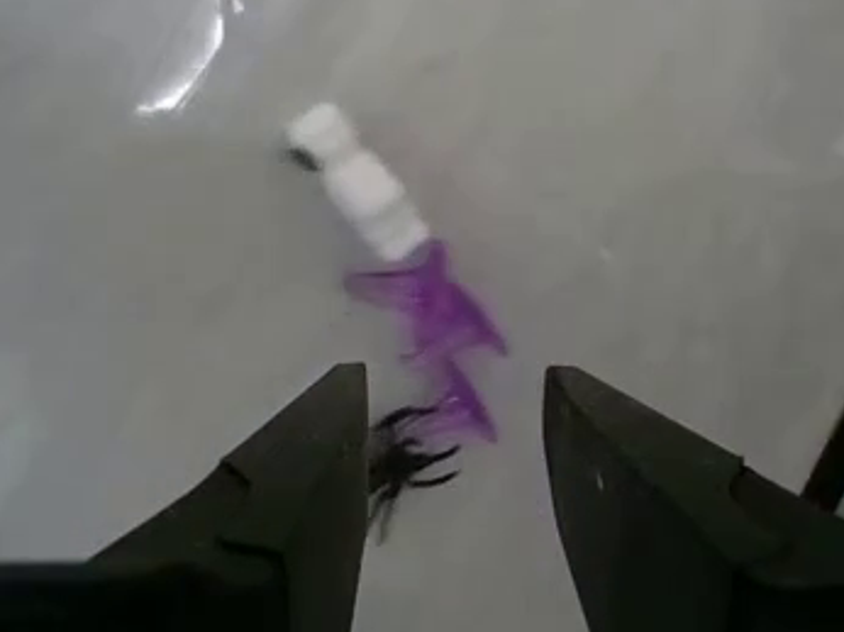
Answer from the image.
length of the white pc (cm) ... 4
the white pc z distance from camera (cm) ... 16
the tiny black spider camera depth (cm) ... 19
